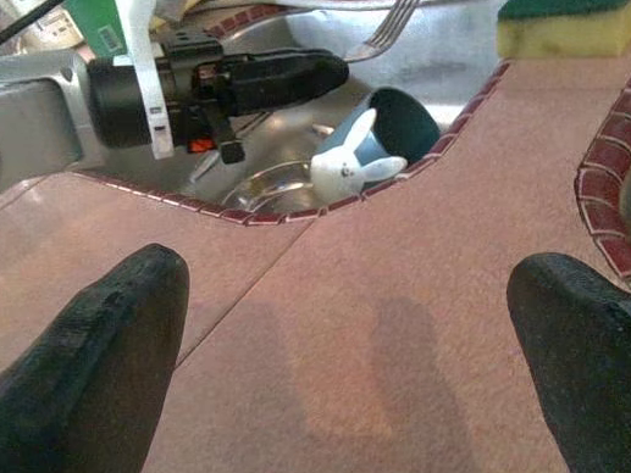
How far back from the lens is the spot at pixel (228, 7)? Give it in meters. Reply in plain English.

It's roughly 0.659m from the lens.

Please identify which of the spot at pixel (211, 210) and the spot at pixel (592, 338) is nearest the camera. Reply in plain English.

Pretty sure it's the spot at pixel (592, 338).

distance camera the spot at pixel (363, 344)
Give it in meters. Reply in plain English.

Close to 0.174m.

